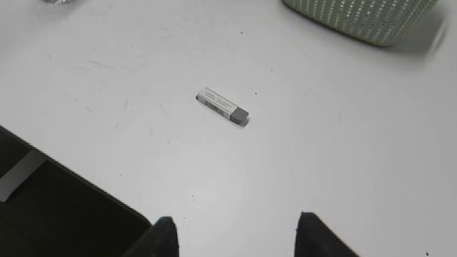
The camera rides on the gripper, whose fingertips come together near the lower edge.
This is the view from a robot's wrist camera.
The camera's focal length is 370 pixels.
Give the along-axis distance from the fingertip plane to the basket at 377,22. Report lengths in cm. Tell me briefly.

Still 36.3 centimeters.

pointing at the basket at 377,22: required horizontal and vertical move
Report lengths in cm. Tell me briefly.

17.0 centimeters to the right and 4.7 centimeters up.

